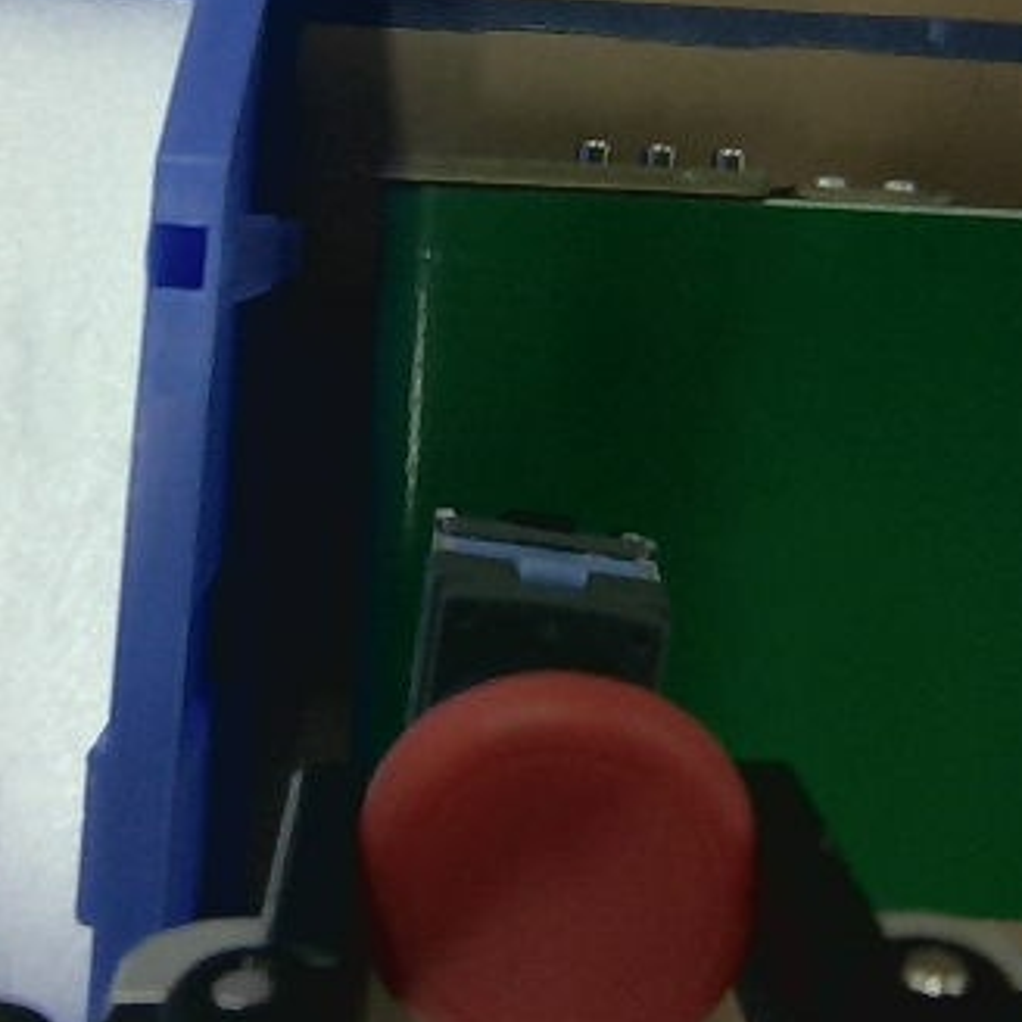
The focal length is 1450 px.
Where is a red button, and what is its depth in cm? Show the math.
Position in the image: (556, 830)
Opposite edges: (366, 875), (752, 875)
Apparent size = 752 - 366 = 386 px
Real size ≈ 3.8 cm
Depth = focal length * real size / apparent size = 1450 * 3.8 / 386 = 14.3 cm
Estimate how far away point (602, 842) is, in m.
0.142
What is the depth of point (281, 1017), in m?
0.112
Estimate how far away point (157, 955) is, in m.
0.122
